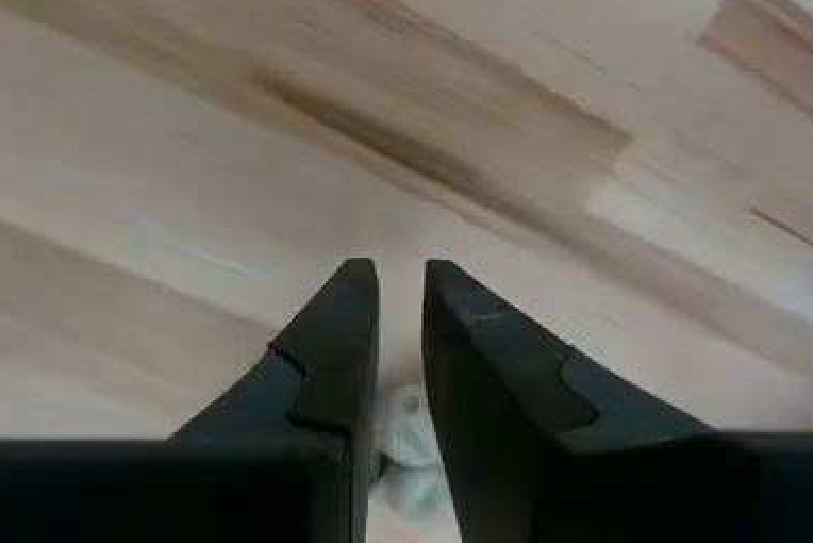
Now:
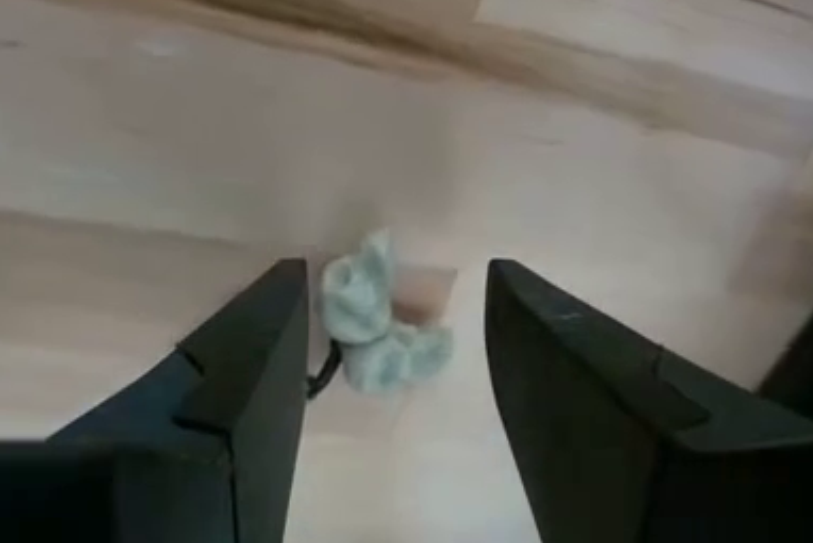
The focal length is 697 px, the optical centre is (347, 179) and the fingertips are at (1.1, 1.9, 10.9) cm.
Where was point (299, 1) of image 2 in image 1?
[441, 160]
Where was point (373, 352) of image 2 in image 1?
[418, 479]
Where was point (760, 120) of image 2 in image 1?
[798, 344]
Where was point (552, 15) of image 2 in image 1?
[643, 219]
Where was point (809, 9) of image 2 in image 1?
out of view
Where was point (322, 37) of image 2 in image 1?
[450, 192]
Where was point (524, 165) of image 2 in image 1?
[585, 336]
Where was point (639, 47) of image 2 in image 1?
[708, 261]
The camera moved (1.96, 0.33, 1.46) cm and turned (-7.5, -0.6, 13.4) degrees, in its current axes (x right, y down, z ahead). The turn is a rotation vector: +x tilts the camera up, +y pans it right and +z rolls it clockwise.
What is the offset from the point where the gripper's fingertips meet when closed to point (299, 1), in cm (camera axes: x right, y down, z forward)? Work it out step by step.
Same point in image 1: (441, 160)
Lens distortion: small
With the camera's turn undone = (441, 160) rotated by (7.5, 0.6, -13.4) degrees = (432, 46)
Shift in x = 432 - 299 = 133 px
Pixels from centre = 432 - 347 = 85 px
Depth = (focal length * move right - pixels from centre * move ahead) / shift = (697 * 1.96 - 85 * 1.46) / 133 = (1366.12 - 124.1) / 133 = 1242.02 / 133 = 9.3 cm
Right of the camera = (x - centre x) * depth / focal length = (299 - 347) * 9.3 / 697 = -0.6 cm
Down from the camera = (y - centre y) * depth / focal length = (1 - 179) * 9.3 / 697 = -2.4 cm
From the fingertips = (right, down, depth) - fingertips = (-0.6, -2.4, 9.3) - (1.1, 1.9, 10.9) = (-1.7, -4.3, -1.6) cm
Between the fingers? no
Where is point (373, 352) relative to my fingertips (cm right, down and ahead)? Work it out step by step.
Same point in image 1: (418, 479)
Lens distortion: small
With the camera's turn undone = (418, 479) rotated by (7.5, 0.6, -13.4) degrees = (477, 353)
Shift in x = 477 - 373 = 104 px
Pixels from centre = 477 - 347 = 130 px
Depth = (focal length * move right - pixels from centre * move ahead) / shift = (697 * 1.96 - 130 * 1.46) / 104 = (1366.12 - 189.8) / 104 = 1176.32 / 104 = 11.3 cm
Right of the camera = (x - centre x) * depth / focal length = (373 - 347) * 11.3 / 697 = 0.4 cm
Down from the camera = (y - centre y) * depth / focal length = (352 - 179) * 11.3 / 697 = 2.8 cm
From the fingertips = (right, down, depth) - fingertips = (0.4, 2.8, 11.3) - (1.1, 1.9, 10.9) = (-0.7, 0.9, 0.4) cm
Between the fingers? maybe
